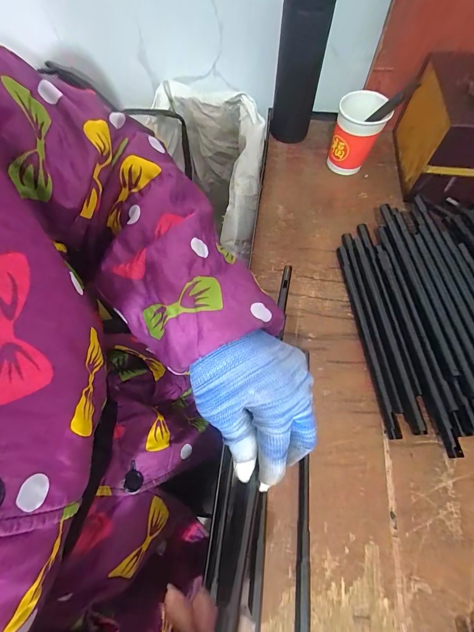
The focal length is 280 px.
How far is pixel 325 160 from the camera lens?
18.26 inches

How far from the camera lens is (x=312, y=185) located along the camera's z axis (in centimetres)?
43.2

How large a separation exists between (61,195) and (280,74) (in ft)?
1.767

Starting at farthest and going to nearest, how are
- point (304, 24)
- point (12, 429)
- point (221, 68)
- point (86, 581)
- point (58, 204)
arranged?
point (221, 68), point (304, 24), point (86, 581), point (58, 204), point (12, 429)

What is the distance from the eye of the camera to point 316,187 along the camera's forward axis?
0.430 m

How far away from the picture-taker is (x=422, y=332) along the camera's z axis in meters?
0.309

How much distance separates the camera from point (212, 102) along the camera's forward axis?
460mm

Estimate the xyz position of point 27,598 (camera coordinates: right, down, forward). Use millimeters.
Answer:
(-107, 144, 144)

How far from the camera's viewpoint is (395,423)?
27.6 centimetres

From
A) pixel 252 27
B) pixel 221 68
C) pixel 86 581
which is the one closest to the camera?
pixel 86 581

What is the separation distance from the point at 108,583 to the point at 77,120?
396 mm

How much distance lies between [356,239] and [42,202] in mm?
340

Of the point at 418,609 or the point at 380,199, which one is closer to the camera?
the point at 418,609

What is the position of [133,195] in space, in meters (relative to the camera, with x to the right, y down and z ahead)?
(-0.083, -0.097, 0.228)

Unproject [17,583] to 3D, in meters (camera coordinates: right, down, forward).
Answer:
(-0.107, 0.130, 0.138)

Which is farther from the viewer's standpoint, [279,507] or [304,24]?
[304,24]

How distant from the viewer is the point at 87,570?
248 millimetres

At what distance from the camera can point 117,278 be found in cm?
21.2

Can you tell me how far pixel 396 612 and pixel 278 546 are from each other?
0.098 meters

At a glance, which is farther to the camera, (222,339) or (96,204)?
(96,204)

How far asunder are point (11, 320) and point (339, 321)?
303mm

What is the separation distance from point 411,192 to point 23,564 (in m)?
0.544

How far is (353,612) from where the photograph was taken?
0.221m
